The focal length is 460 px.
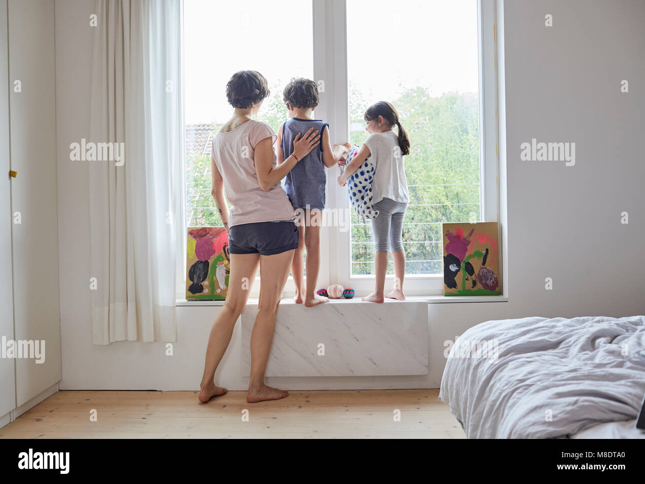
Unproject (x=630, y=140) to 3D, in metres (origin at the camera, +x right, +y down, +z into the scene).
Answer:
(1.71, -0.56, 2.55)

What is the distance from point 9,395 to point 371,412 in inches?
67.2

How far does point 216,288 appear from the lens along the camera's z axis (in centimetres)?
266

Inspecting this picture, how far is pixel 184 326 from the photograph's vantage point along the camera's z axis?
103 inches

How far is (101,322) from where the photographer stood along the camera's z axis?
8.41ft

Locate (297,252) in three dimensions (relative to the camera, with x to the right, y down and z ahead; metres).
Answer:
(-0.14, 0.06, 2.51)

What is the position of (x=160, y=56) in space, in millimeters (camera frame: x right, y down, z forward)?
(-910, -1040, 2590)

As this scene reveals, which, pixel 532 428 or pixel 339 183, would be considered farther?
pixel 339 183

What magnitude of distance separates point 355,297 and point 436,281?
49 cm

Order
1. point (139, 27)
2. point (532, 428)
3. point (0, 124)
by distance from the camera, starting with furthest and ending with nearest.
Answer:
1. point (139, 27)
2. point (0, 124)
3. point (532, 428)

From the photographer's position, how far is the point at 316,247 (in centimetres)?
251

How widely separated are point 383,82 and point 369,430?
1.93 m

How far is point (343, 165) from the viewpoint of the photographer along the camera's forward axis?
2.63 m

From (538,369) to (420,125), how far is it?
1884 mm

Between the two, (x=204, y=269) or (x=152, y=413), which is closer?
(x=152, y=413)

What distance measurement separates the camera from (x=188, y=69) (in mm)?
2774

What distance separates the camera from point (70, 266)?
262 cm

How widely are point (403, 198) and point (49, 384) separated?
2.19 metres

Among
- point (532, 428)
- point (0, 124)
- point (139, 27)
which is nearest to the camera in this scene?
point (532, 428)

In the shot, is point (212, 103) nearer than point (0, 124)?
No

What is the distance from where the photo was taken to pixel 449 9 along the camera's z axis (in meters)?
2.75

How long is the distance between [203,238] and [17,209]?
92 cm

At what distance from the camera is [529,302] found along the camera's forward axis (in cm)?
259
